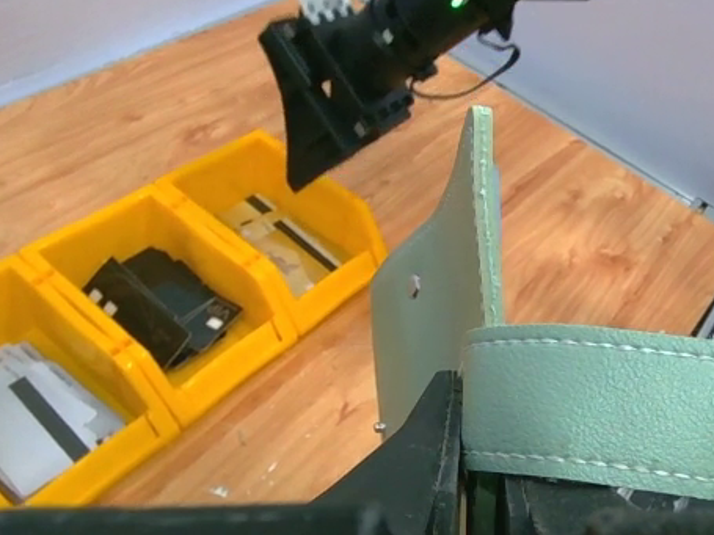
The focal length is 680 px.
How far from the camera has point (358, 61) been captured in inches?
18.64

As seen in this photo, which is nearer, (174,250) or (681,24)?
(174,250)

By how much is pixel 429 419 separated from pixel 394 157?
0.707m

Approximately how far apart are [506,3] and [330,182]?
28.4 centimetres

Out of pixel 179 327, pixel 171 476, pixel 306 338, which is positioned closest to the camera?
pixel 171 476

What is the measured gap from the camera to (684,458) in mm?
81

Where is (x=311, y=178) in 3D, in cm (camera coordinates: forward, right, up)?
(53.7, -3.2, 6.8)

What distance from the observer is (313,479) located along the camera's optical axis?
21.40 inches

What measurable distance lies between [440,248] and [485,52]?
92.6 cm

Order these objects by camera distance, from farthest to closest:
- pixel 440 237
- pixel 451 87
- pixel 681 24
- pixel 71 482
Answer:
pixel 451 87, pixel 681 24, pixel 71 482, pixel 440 237

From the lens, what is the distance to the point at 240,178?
70.4 centimetres

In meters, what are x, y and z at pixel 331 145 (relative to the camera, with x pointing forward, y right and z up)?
(0.504, -0.015, 0.087)

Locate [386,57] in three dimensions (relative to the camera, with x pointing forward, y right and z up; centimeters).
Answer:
(46.5, 2.2, 14.0)

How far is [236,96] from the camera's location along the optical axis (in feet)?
2.775

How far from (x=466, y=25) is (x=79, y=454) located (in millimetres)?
401

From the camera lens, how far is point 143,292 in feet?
1.969

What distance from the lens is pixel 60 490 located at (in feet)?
1.595

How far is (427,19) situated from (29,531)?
44.1 centimetres

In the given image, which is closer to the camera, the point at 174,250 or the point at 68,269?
the point at 68,269

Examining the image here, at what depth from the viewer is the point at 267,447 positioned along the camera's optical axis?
55.9 centimetres

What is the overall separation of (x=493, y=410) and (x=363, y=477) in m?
0.021

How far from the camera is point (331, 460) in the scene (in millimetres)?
555

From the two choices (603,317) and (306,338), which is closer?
(306,338)
